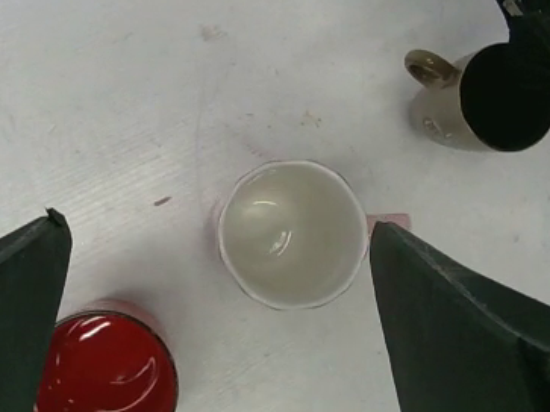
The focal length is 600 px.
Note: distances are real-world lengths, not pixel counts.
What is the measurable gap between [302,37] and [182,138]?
4.73 inches

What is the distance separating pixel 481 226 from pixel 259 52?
0.22 metres

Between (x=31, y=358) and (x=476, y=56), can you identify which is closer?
(x=31, y=358)

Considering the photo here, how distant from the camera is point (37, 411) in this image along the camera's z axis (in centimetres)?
33.0

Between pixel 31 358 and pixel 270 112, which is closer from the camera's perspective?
pixel 31 358

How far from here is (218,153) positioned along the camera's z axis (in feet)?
1.42

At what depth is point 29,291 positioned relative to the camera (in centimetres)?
12.2

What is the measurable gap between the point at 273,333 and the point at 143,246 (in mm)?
113

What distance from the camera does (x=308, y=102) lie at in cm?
44.7

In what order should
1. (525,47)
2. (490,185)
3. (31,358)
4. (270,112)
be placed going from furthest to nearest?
1. (490,185)
2. (270,112)
3. (525,47)
4. (31,358)

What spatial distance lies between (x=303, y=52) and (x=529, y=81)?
0.16 metres

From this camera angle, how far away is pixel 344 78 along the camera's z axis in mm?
453

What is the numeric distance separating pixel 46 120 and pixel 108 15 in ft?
0.29

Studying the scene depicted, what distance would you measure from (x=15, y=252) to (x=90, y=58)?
0.33 meters

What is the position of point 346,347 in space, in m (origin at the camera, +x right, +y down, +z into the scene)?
(0.051, 0.102, 0.446)

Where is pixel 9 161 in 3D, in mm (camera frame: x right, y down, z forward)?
(-185, -31, 403)

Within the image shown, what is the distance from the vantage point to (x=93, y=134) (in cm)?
41.5

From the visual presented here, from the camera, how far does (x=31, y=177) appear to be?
40.5 centimetres

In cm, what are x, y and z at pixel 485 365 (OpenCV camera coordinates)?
(2.8, 2.1, 8.3)

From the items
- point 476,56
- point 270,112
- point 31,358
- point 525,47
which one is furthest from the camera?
point 270,112

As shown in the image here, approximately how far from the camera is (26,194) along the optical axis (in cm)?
40.4

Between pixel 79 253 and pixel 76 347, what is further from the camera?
pixel 79 253

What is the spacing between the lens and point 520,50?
0.34 meters
